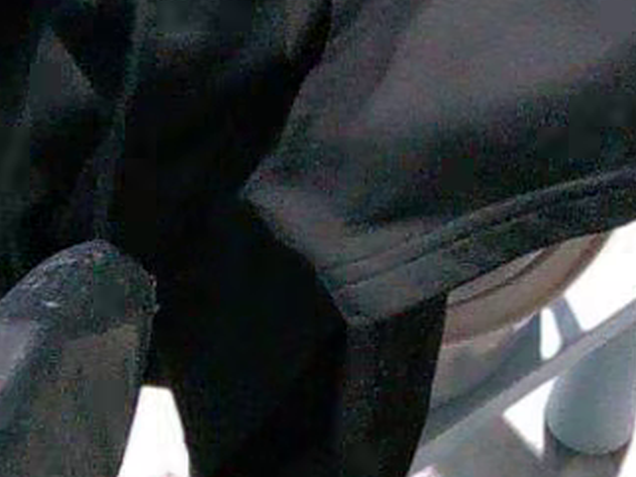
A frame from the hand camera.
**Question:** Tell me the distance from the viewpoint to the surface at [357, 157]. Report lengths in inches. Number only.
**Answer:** 8.5

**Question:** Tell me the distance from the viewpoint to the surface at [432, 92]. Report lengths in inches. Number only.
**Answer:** 8.8

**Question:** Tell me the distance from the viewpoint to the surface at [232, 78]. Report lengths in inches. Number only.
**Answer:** 8.3

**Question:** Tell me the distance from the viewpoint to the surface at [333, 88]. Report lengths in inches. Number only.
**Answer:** 8.9

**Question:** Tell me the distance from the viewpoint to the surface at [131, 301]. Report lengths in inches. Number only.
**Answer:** 3.7

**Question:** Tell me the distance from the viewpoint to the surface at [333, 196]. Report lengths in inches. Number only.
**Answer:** 8.4

